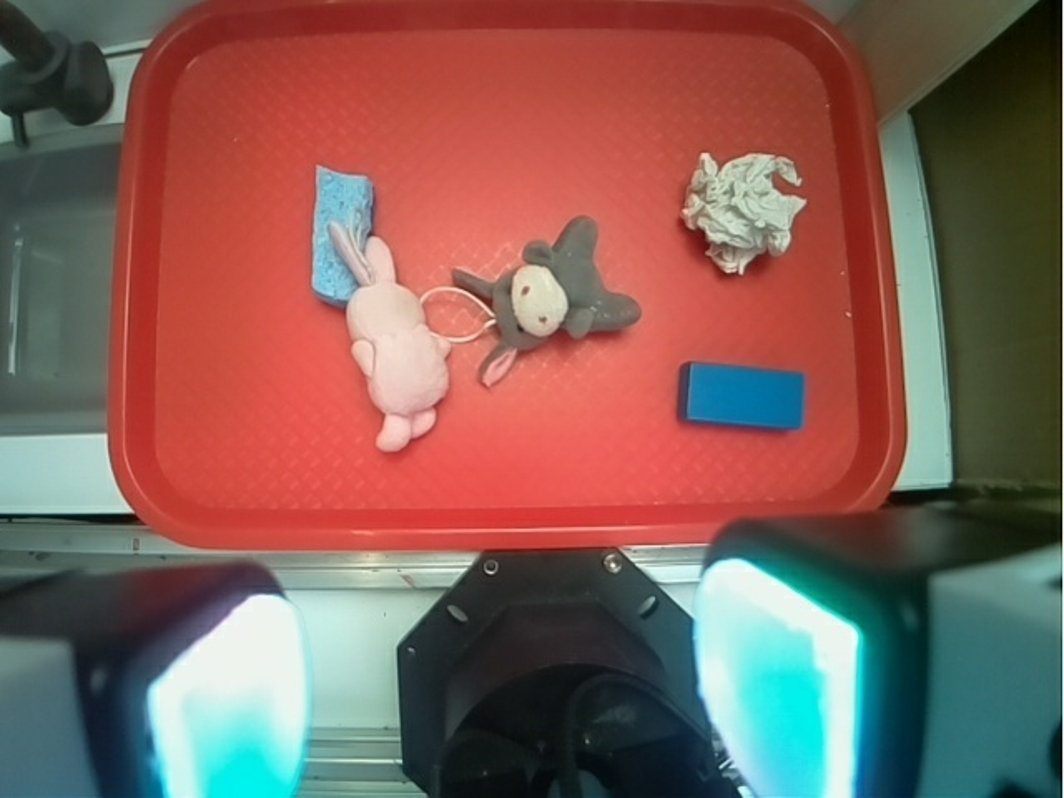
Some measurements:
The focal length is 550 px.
Q: Relative to the white paper at [742, 206], is steering to the right a move away from or toward it?
A: Toward
Q: In which direction, right or left, would the white paper at [742, 206] travel across the frame if it were brought toward the middle?
A: Left
Q: Which way, left or right in the camera view, would the blue sponge at [344, 226] need to slide to close the horizontal gap with the grey plush toy at [547, 301]?
A: Right
Q: Which border of the frame, left or right, lies furthest from the red tray at [216, 482]?
A: Right
